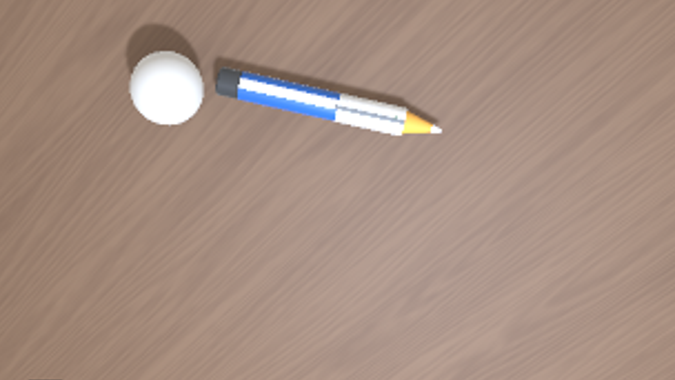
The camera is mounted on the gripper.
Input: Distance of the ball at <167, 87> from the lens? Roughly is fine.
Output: About 33 cm.
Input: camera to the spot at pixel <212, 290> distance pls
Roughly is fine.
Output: About 41 cm.
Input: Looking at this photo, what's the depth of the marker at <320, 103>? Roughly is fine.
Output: About 36 cm.
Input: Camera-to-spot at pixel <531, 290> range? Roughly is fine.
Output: About 40 cm.
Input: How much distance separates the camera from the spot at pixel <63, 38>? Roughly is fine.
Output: About 36 cm.
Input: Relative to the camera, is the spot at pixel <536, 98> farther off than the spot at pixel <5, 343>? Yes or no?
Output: No.
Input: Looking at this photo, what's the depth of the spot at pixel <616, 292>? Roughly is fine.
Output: About 40 cm.
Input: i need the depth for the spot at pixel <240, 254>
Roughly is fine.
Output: About 40 cm.
